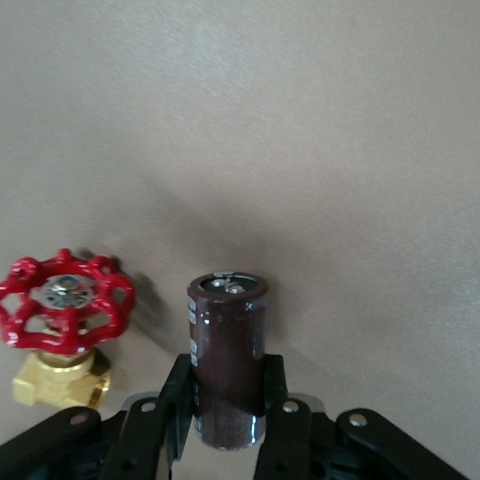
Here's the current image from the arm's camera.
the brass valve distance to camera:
14.0 cm
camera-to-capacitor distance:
13.7 cm
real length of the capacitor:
6.7 cm
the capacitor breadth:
2.8 cm
